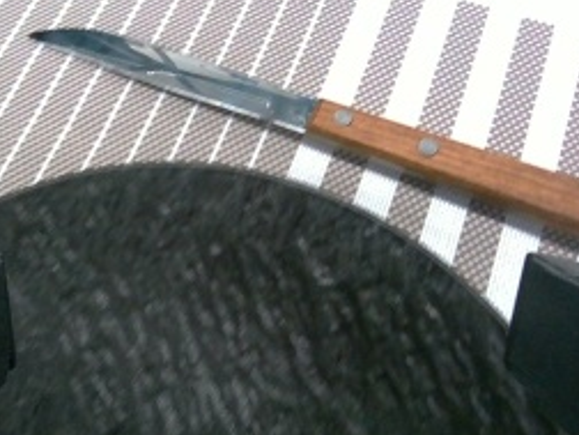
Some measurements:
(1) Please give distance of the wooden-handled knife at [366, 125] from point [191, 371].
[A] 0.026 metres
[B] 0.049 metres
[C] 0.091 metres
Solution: [C] 0.091 metres
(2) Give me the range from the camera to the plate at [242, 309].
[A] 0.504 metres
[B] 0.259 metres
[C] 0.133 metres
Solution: [C] 0.133 metres
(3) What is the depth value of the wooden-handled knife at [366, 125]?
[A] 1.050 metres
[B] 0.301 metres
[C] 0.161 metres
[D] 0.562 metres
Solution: [C] 0.161 metres
